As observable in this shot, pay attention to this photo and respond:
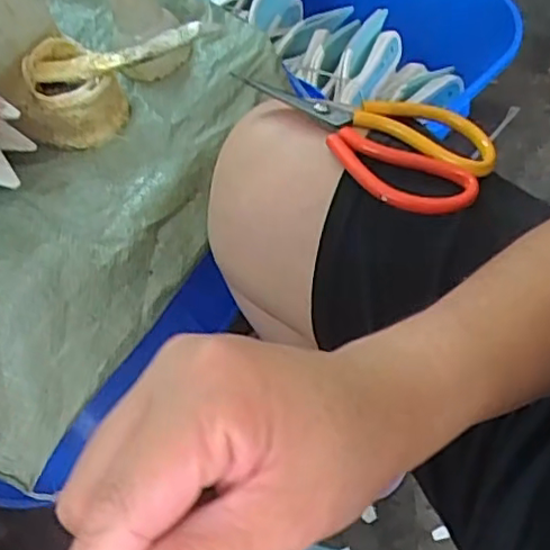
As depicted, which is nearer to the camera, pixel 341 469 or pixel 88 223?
pixel 341 469

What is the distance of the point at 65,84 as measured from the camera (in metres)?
0.611

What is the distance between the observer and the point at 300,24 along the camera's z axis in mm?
1123

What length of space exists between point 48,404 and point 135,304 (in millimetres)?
109

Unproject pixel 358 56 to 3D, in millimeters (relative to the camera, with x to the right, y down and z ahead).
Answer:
(124, -324, 1015)

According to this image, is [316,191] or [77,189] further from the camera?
[77,189]

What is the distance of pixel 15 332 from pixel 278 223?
0.233 m

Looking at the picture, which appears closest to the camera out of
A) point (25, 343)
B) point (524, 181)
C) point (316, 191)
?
point (316, 191)

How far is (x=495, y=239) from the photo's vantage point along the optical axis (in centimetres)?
47.2

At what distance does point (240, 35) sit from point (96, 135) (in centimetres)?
17.4

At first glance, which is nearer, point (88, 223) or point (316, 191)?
point (316, 191)

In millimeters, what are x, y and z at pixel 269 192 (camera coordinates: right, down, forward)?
(-4, -58, 483)

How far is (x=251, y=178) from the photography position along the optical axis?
1.608ft

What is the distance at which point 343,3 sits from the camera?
113.9 cm

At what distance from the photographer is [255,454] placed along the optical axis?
6.99 inches

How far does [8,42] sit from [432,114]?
0.365 metres

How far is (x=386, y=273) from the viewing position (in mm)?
492

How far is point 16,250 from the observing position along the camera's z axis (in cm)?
56.6

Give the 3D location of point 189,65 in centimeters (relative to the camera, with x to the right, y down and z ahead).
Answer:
(-7.9, -19.5, 64.4)

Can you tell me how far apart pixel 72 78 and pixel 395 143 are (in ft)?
1.000

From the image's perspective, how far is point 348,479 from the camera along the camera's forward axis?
0.188 metres

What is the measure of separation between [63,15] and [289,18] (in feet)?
1.642

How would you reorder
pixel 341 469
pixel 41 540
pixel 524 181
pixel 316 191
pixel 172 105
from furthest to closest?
1. pixel 524 181
2. pixel 41 540
3. pixel 172 105
4. pixel 316 191
5. pixel 341 469
